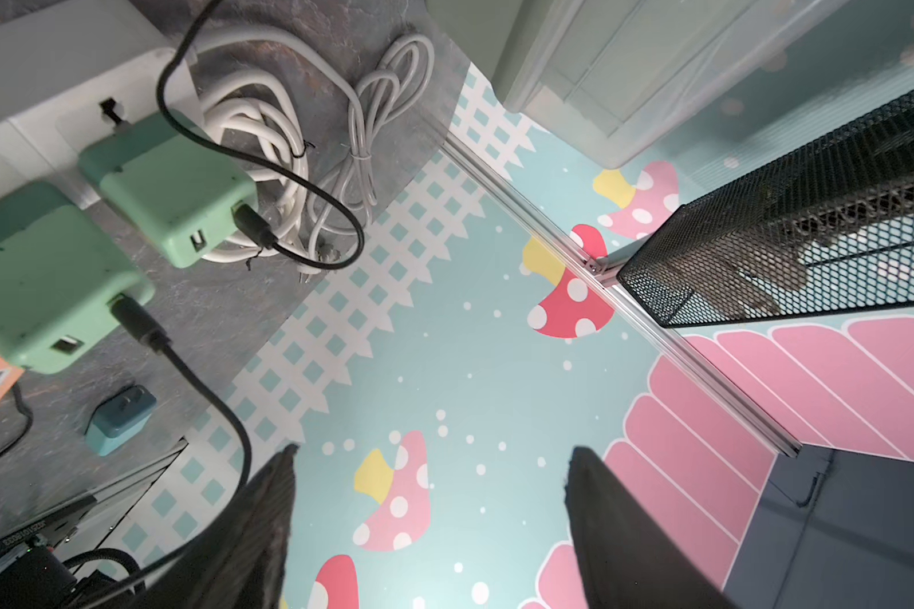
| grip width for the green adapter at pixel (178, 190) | 0.036 metres |
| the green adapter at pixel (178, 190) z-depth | 0.140 metres |
